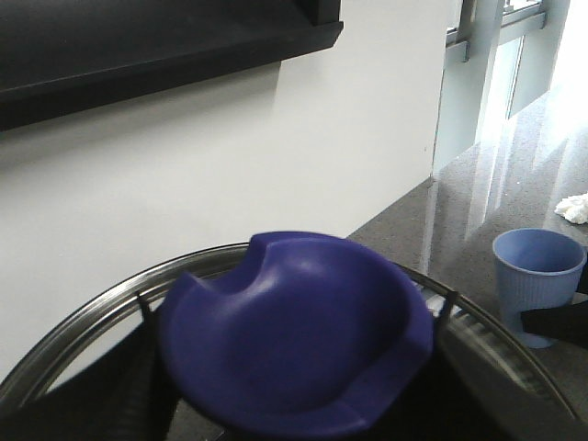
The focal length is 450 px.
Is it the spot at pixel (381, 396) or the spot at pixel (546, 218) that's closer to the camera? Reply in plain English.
Between the spot at pixel (381, 396) and the spot at pixel (546, 218), the one that comes first in depth is the spot at pixel (381, 396).
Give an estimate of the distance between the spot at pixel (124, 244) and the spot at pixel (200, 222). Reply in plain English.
The spot at pixel (124, 244) and the spot at pixel (200, 222) are 0.081 m apart.
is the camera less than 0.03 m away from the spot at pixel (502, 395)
No
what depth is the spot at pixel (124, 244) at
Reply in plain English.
The depth of the spot at pixel (124, 244) is 0.392 m.
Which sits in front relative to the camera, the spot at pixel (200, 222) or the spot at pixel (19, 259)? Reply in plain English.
In the comparison between the spot at pixel (200, 222) and the spot at pixel (19, 259), the closer to the camera is the spot at pixel (19, 259).
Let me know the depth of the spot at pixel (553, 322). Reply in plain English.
The estimated depth of the spot at pixel (553, 322) from the camera is 0.445 m.
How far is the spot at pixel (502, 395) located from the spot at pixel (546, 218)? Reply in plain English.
As the crow flies, the spot at pixel (502, 395) to the spot at pixel (546, 218) is 0.744 m.
